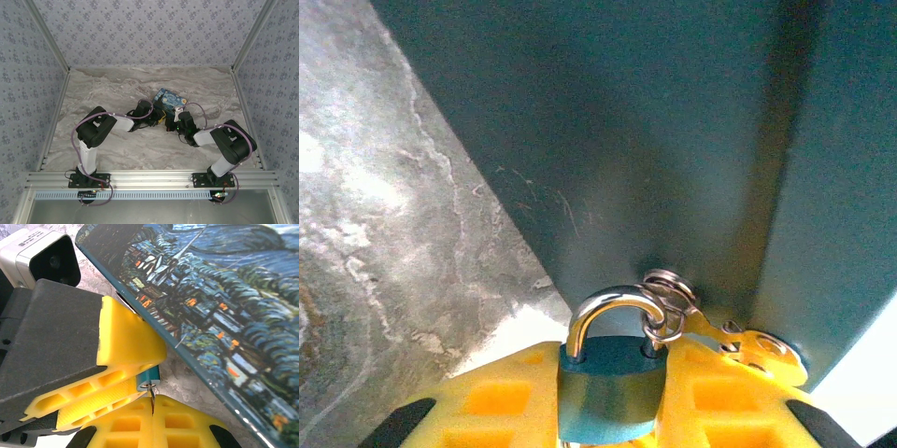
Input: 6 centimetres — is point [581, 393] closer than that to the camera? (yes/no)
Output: no
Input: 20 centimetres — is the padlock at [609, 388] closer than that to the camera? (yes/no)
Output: yes
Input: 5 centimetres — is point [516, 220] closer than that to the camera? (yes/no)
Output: no
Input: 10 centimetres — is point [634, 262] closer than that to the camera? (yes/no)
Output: yes
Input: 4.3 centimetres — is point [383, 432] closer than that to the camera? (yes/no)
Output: no
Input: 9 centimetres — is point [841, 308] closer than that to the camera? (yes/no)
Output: yes
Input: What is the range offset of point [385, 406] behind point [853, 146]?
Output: 3.2 centimetres
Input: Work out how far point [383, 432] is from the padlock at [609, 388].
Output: 4.0 centimetres
